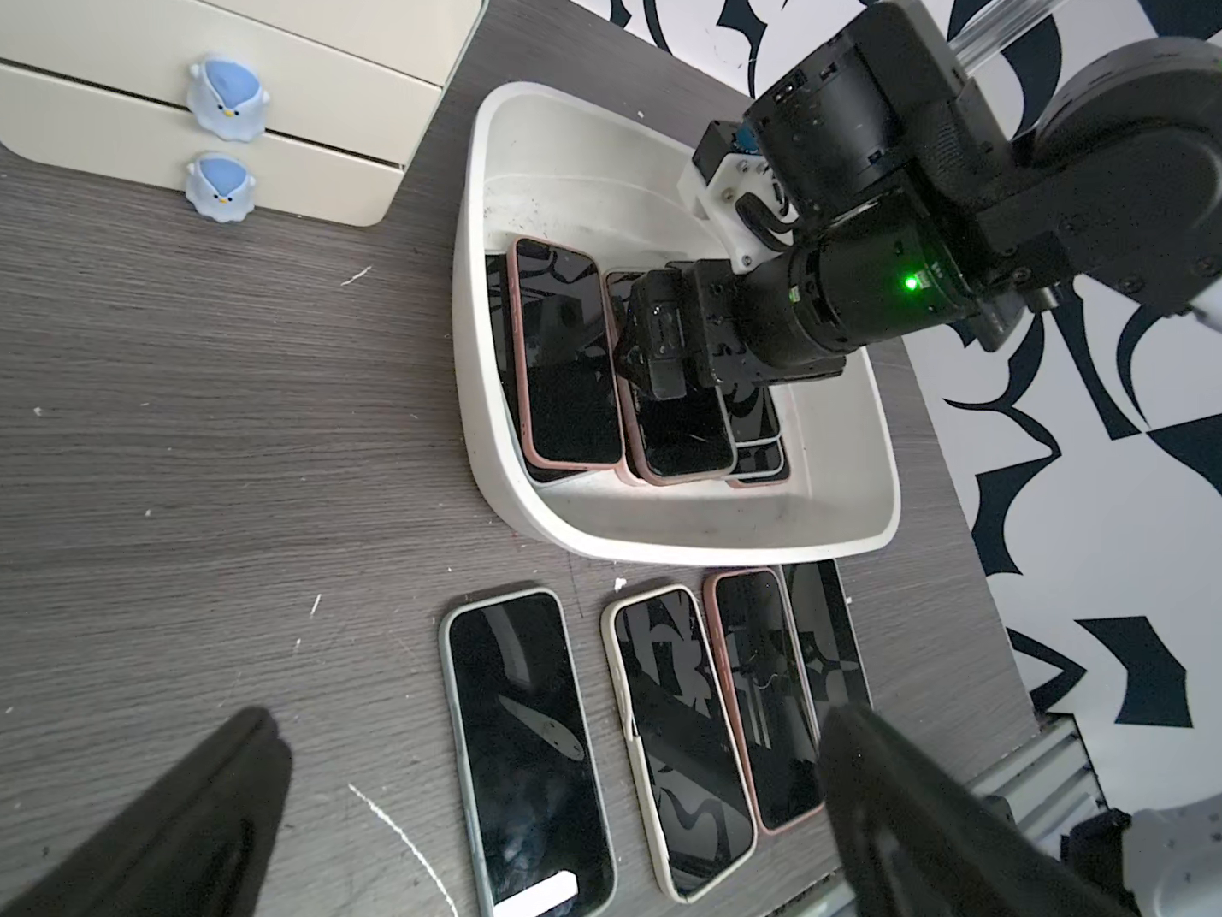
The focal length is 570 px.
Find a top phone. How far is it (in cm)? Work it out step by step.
Location: (563, 355)
Edge pixels: (554, 245), (574, 468)
Span in the image = √((574 − 554)² + (468 − 245)²) = 224 px
Actual span ≈ 14.8 cm
Distance = focal length × actual span ÷ span in the image = 570 × 14.8 ÷ 224 = 37.7 cm
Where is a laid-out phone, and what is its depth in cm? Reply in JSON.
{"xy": [535, 818], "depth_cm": 28.8}
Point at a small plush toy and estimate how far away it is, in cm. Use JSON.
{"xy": [227, 98], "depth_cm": 23.3}
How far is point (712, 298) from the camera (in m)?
0.31
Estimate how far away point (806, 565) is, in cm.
45.9
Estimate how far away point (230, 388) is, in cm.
28.1
